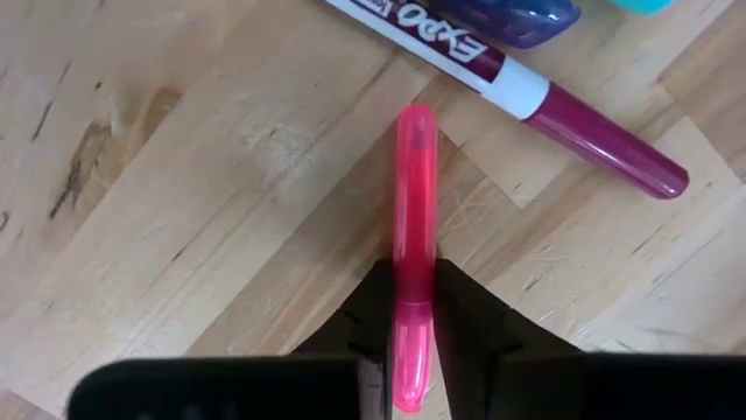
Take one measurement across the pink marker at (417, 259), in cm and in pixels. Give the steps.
Actual size ≈ 1.1 cm
Opposite edges: (394, 259), (435, 260)
Size in the image = √((435 - 394)² + (260 - 259)²) = 41 px
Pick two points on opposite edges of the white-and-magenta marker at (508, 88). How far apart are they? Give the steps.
Actual size ≈ 1.0 cm
Opposite edges: (498, 105), (522, 66)
Size in the image = √((522 - 498)² + (105 - 66)²) = 46 px
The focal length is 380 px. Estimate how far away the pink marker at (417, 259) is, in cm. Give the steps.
Depth = focal length × actual size / size in the image = 380 × 1.1 / 41 = 10.2 cm
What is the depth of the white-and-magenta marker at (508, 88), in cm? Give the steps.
Depth = focal length × actual size / size in the image = 380 × 1.0 / 46 = 8.3 cm
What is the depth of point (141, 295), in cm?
10.9
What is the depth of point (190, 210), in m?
0.103
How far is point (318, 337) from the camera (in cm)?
6.4
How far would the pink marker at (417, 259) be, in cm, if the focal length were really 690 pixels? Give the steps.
Depth = focal length × actual size / size in the image = 690 × 1.1 / 41 = 18.5 cm
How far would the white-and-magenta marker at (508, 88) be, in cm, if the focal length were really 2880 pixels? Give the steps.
Depth = focal length × actual size / size in the image = 2880 × 1.0 / 46 = 62.6 cm
